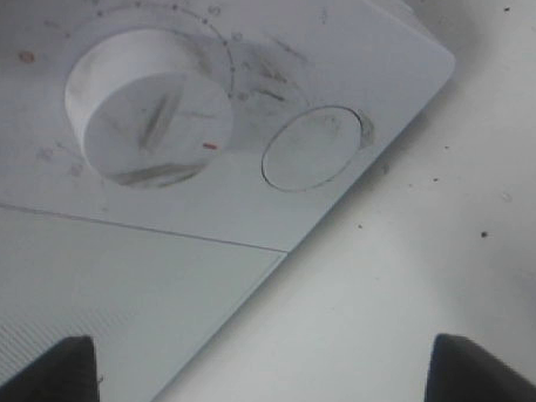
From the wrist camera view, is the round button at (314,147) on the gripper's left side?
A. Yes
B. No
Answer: B
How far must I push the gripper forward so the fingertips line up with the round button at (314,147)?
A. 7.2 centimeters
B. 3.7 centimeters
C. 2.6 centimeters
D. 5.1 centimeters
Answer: A
